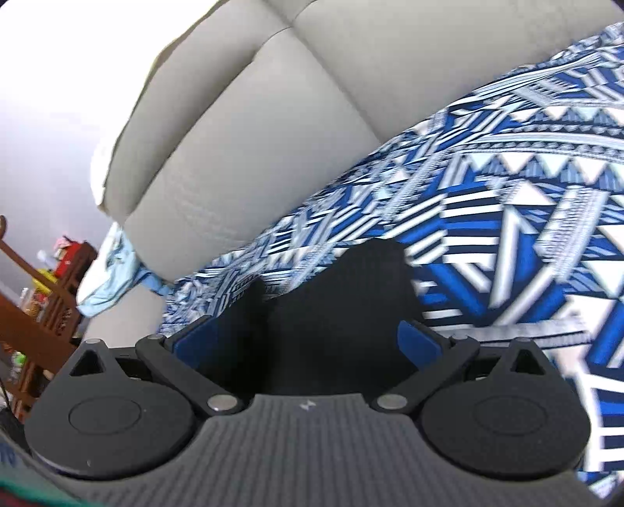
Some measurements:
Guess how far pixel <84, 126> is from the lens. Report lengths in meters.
0.718 m
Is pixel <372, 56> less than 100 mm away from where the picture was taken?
No
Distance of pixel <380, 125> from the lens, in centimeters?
39.8 cm
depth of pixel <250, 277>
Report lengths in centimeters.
41.5 cm
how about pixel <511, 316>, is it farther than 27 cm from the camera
No
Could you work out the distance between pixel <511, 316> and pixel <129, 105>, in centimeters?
68.6 cm
